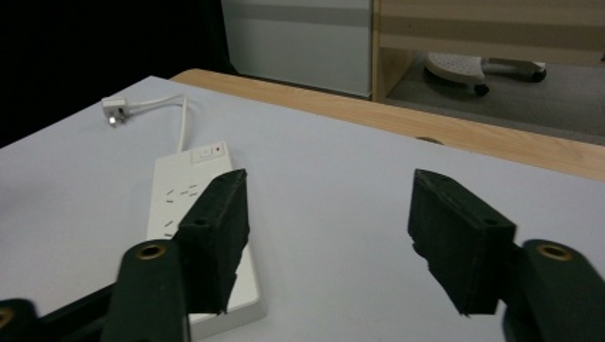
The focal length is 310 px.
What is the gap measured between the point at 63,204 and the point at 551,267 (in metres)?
0.437

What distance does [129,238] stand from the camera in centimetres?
30.2

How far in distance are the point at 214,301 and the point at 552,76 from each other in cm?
215.5

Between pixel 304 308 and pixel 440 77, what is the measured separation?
1863mm

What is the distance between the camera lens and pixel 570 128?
1.307 metres

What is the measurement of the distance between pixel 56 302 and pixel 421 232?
306 mm

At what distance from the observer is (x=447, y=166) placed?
0.328 meters

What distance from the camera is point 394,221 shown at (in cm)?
28.1

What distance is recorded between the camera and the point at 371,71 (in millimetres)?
1473

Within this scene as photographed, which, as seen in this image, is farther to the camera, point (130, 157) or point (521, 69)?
point (521, 69)

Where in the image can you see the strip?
(189, 198)

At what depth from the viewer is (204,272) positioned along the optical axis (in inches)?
2.81

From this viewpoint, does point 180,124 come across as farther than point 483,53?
No

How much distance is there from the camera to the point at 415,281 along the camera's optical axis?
23.4cm

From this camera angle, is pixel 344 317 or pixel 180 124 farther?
pixel 180 124

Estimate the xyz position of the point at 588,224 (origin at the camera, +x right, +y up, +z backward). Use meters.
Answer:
(0.237, -0.044, -0.255)

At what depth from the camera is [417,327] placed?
20.9 centimetres

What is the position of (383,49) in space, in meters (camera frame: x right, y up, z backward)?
(0.377, 0.566, -1.437)
